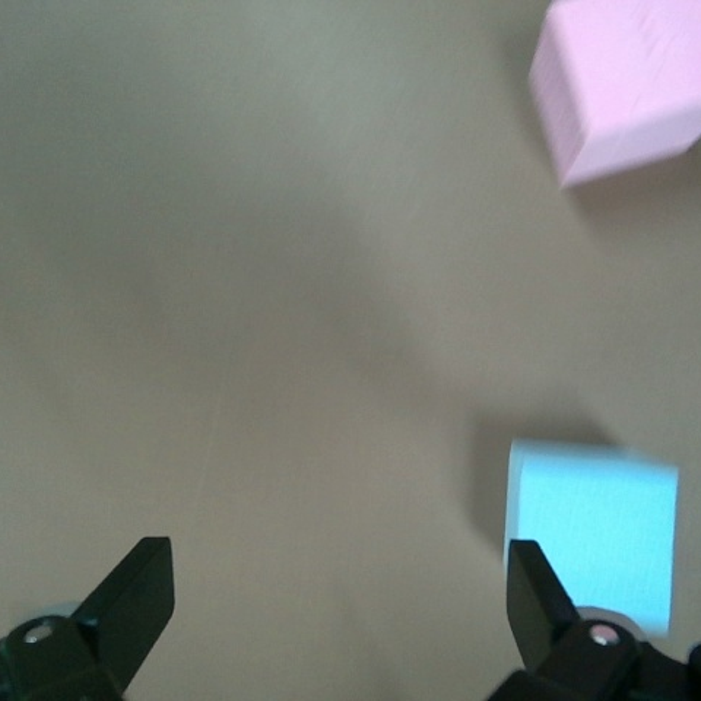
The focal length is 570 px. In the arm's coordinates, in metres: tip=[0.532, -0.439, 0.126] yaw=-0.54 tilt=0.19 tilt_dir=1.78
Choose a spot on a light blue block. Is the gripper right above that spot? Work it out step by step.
Light blue block: pixel (596, 507)
Where the gripper would land: (390, 488)
Error right in the image ≈ 0.090 m
Error up in the image ≈ 0.004 m
Image right, in the arm's axes = (cos(yaw), sin(yaw)) = (cos(-0.54), sin(-0.54)) = (0.858, -0.514)
Image up, in the arm's axes = (-sin(yaw), cos(yaw)) = (0.514, 0.858)
Move = error right × image right + error up × image up = 0.090 × (0.858, -0.514) + 0.004 × (0.514, 0.858) = (0.079, -0.043) m
Target = tip + move = (0.532, -0.439) + (0.079, -0.043) = (0.611, -0.482) m
Length of the move = √(0.079² + (-0.043)²) = 0.090 m
Lined up (within 0.02 m)? 0.090 ≥ 0.02, so no
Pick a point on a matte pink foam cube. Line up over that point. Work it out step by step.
Matte pink foam cube: pixel (631, 76)
Where the gripper would land: (390, 488)
Error right in the image ≈ 0.110 m
Error up in the image ≈ 0.177 m
Image right, in the arm's axes = (cos(yaw), sin(yaw)) = (cos(-0.54), sin(-0.54)) = (0.858, -0.514)
Image up, in the arm's axes = (-sin(yaw), cos(yaw)) = (0.514, 0.858)
Move = error right × image right + error up × image up = 0.110 × (0.858, -0.514) + 0.177 × (0.514, 0.858) = (0.185, 0.095) m
Target = tip + move = (0.532, -0.439) + (0.185, 0.095) = (0.717, -0.344) m
Length of the move = √(0.185² + 0.095²) = 0.208 m
Lined up already (within 0.02 m)? 0.208 ≥ 0.02, so no
